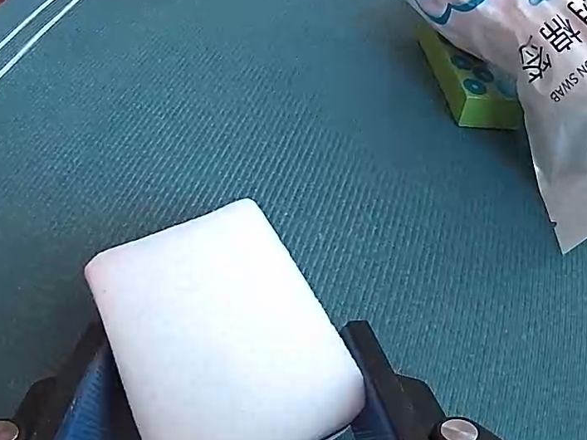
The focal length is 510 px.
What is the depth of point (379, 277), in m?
0.143
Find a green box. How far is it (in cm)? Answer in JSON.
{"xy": [472, 90], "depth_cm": 17.5}
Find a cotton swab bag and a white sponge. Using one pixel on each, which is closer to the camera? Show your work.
Cotton swab bag: at (563, 66), depth ≈ 13.6 cm
White sponge: at (206, 281), depth ≈ 10.8 cm
Depths: 10.8 < 13.6
Closer: white sponge
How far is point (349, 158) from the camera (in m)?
0.173
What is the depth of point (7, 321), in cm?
13.2
